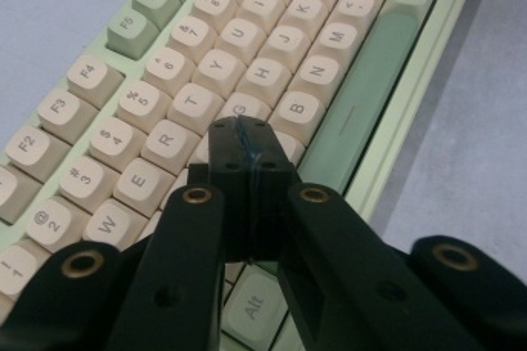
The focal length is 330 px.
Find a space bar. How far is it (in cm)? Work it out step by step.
Position in the image: (337, 146)
Edge pixels: (349, 72), (389, 91)
Apparent span = sqrt((389 - 349)**2 + (91 - 72)**2) = 44 px
Actual span ~ 1.6 cm
Depth = focal length * actual span / apparent span = 330 * 1.6 / 44 = 12.0 cm
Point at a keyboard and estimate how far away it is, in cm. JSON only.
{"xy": [310, 55], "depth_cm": 13.7}
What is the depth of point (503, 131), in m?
0.14
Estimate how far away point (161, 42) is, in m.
0.15
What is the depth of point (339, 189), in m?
0.11
